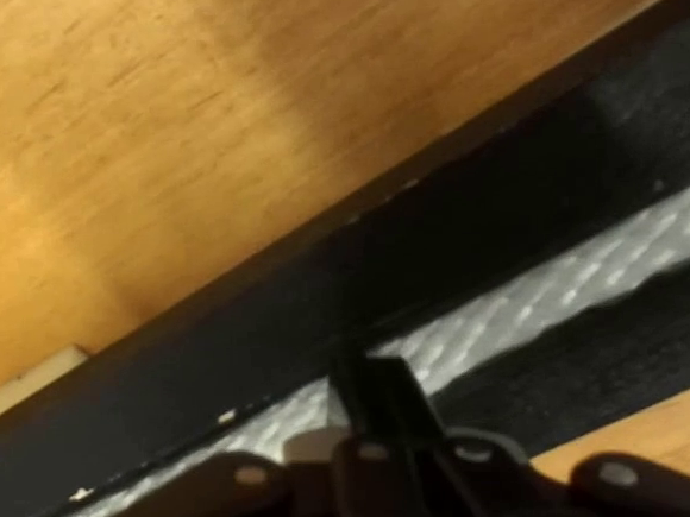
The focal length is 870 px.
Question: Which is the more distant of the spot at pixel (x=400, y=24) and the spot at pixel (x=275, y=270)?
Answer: the spot at pixel (x=400, y=24)

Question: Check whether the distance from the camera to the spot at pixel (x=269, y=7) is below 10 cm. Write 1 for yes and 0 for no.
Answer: 0

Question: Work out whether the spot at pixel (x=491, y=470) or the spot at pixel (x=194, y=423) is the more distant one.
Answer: the spot at pixel (x=194, y=423)

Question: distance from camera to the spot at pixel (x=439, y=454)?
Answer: 12.9 cm

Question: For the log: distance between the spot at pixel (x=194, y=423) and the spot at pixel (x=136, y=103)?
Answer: 8.1 cm

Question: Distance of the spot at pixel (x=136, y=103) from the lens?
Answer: 21.3 cm

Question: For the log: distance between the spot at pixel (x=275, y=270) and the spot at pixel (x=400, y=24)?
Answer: 7.0 cm

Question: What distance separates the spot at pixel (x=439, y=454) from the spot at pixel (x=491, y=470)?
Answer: 0.8 cm

